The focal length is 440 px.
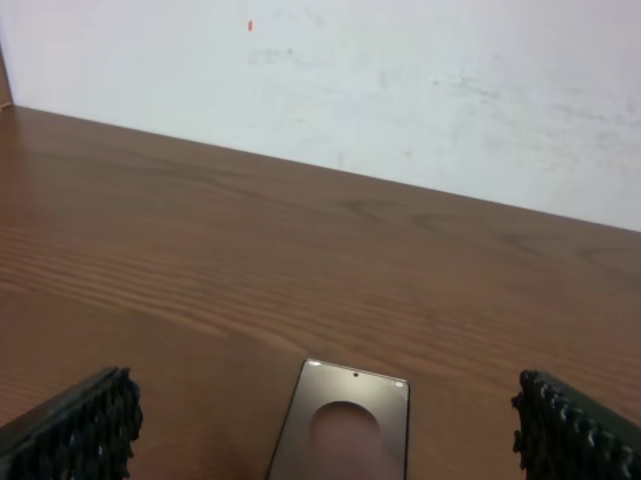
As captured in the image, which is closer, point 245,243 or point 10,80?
point 245,243

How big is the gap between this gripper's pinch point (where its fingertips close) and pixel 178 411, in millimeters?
208

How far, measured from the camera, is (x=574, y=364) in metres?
0.349

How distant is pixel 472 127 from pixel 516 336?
0.304 metres

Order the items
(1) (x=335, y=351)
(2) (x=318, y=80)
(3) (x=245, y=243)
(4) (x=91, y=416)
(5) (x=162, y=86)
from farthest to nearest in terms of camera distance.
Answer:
1. (5) (x=162, y=86)
2. (2) (x=318, y=80)
3. (3) (x=245, y=243)
4. (1) (x=335, y=351)
5. (4) (x=91, y=416)

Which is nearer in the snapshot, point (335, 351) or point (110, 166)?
point (335, 351)

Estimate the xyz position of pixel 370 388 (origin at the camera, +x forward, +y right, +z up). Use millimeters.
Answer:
(300, 35, -103)

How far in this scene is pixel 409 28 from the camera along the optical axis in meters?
0.520

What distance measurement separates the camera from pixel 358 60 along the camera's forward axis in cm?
54.7

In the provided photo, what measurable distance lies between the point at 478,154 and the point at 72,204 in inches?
19.28

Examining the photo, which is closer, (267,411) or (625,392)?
(267,411)

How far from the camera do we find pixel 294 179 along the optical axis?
1.886 feet

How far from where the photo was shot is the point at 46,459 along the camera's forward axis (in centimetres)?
6.8

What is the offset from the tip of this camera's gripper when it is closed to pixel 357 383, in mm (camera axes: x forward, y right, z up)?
(206, 23, -66)

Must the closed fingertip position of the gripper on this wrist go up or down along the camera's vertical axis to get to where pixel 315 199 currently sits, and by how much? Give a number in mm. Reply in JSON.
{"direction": "up", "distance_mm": 84}

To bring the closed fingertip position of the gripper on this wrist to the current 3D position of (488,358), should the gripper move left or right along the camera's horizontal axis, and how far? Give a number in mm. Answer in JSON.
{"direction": "right", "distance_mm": 132}

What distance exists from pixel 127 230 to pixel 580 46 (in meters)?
0.544

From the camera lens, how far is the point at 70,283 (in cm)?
35.1

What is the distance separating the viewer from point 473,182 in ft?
1.964

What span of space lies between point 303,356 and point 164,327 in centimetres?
10.5

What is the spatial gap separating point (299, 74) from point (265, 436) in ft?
1.488

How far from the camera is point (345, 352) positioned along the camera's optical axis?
0.328 meters

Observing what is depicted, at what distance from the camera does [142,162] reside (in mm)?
556

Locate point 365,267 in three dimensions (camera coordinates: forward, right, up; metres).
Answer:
(0.426, 0.044, -0.027)

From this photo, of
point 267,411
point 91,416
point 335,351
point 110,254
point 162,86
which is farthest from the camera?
point 162,86

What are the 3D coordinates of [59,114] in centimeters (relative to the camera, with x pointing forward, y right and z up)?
(65.1, -38.5, 18.6)

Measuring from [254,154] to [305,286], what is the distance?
0.305 metres
